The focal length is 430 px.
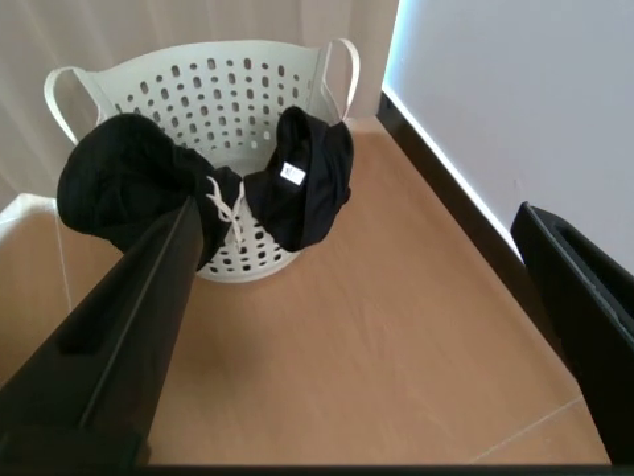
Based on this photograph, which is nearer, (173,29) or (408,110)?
(173,29)

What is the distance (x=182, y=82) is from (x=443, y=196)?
60.7cm

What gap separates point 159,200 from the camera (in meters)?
0.564

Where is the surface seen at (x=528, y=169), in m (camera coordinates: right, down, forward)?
(0.367, -0.117, 0.727)

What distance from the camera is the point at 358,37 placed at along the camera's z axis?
924mm

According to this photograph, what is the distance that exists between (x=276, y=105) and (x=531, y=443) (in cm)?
79.1

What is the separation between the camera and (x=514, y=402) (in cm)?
76.2

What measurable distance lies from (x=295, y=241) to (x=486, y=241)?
48.4 centimetres

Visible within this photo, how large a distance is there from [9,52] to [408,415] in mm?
889

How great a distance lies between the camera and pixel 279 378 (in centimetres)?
77.1

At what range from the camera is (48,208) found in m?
0.960

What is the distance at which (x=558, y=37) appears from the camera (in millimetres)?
592

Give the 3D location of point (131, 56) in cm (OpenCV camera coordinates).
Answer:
(-32.9, -32.2, 76.1)

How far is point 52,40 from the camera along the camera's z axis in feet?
2.305

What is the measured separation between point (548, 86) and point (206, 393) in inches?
29.55

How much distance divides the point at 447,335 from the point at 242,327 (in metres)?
0.397

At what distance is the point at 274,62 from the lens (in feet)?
2.658

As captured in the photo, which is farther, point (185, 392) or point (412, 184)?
point (412, 184)

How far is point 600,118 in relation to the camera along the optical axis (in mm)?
571

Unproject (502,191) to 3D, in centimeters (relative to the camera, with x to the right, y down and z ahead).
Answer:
(35.5, -8.9, 80.5)

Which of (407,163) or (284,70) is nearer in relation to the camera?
(284,70)
